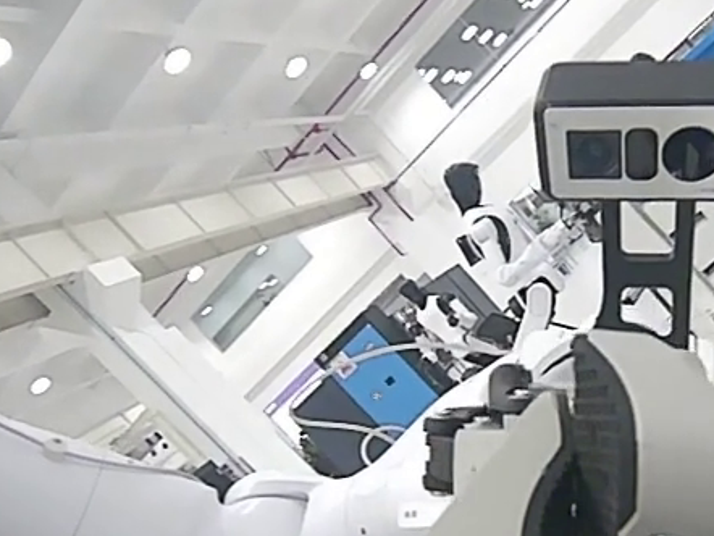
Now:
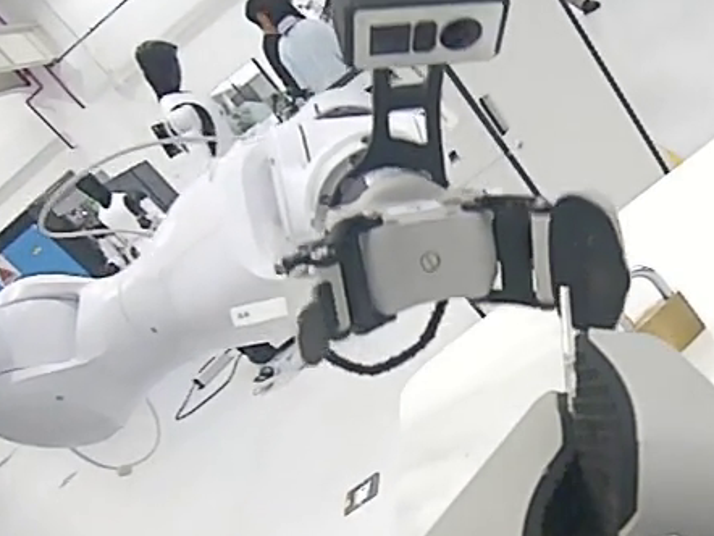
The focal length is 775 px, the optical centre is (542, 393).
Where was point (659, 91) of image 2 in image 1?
out of view
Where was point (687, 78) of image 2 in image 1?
out of view
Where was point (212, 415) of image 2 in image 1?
hidden
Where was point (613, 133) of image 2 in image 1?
out of view
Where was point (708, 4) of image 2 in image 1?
out of view
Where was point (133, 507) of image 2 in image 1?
out of view
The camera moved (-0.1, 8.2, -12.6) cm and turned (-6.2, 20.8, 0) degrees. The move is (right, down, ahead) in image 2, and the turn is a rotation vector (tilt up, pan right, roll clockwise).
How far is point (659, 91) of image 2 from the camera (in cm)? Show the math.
Match in image 1: out of view, so can't triangulate
Depth ≈ 361.6 cm
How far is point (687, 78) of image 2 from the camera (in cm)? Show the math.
Match in image 1: out of view, so can't triangulate
Depth ≈ 349.3 cm
